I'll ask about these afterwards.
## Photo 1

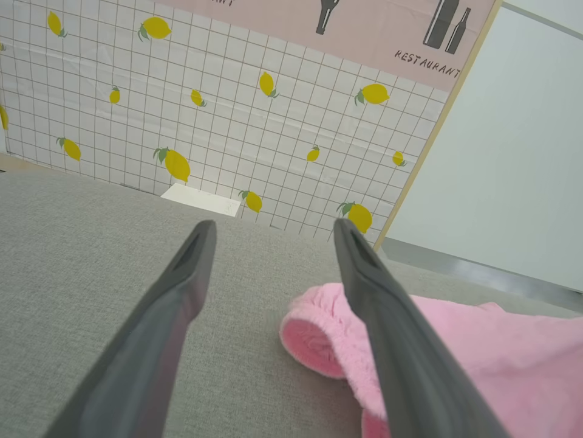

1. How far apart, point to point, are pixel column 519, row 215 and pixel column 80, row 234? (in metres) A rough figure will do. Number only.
1.30
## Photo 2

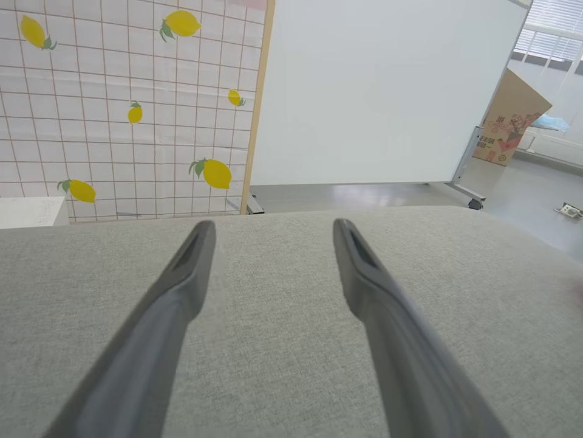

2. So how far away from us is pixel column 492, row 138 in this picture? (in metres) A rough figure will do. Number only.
2.34
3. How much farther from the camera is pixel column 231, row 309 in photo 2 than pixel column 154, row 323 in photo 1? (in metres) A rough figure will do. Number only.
0.15
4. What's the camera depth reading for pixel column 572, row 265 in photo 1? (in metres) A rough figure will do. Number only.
1.20
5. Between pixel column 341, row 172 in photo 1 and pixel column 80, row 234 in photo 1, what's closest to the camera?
pixel column 80, row 234 in photo 1
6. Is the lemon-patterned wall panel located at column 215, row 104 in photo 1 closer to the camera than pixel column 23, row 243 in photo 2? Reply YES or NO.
NO.
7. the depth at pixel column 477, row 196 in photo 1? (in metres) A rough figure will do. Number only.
1.06
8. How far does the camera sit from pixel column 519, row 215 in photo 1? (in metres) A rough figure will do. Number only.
1.09
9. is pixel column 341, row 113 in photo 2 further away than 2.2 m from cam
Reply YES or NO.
NO.
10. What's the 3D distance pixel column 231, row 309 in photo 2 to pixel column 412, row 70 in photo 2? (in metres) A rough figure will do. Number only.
1.14
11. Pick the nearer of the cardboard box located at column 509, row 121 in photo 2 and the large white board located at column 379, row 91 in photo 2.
large white board
